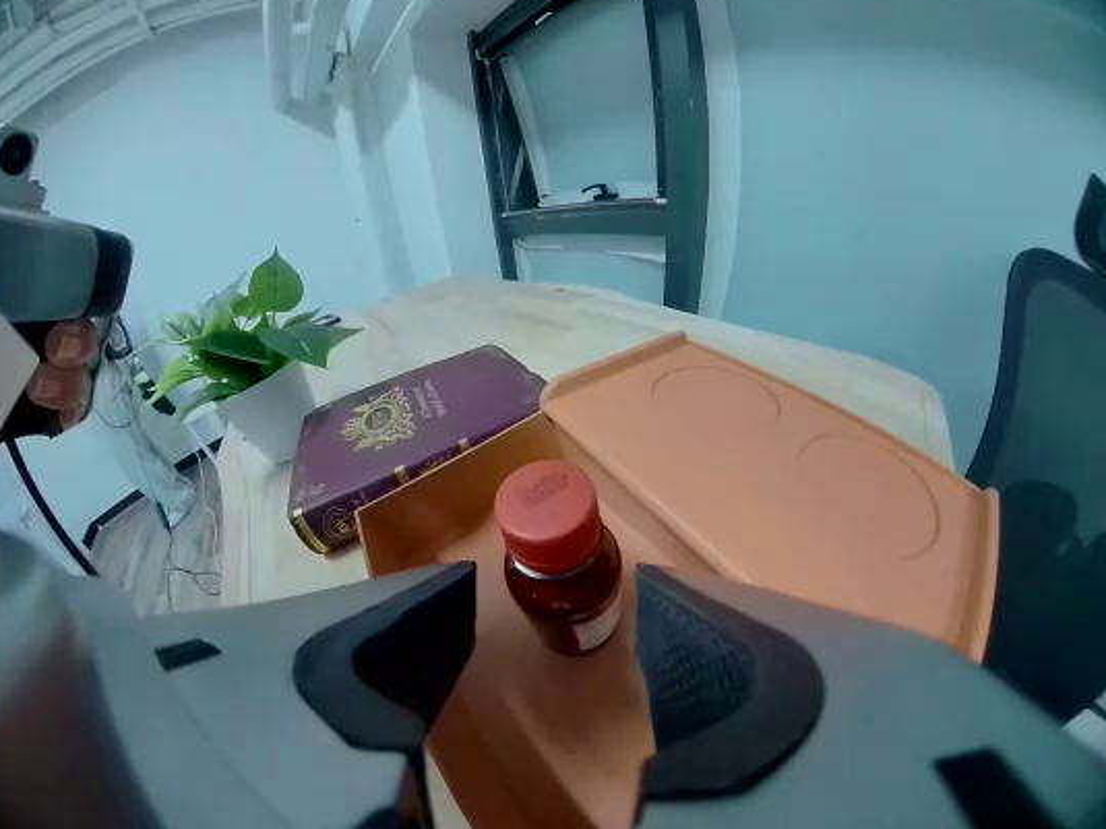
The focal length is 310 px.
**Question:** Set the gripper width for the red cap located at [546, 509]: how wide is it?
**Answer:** 0.03 m

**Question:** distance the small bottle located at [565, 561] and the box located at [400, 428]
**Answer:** 0.20 m

